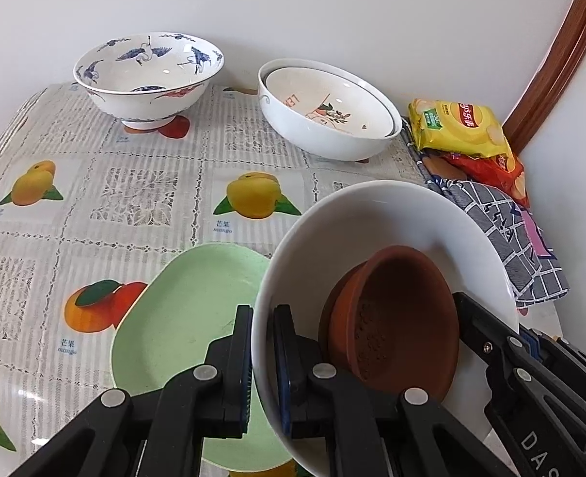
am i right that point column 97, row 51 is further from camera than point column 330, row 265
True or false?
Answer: True.
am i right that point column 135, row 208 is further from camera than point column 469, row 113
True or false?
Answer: False.
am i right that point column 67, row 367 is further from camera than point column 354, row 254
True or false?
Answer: True.
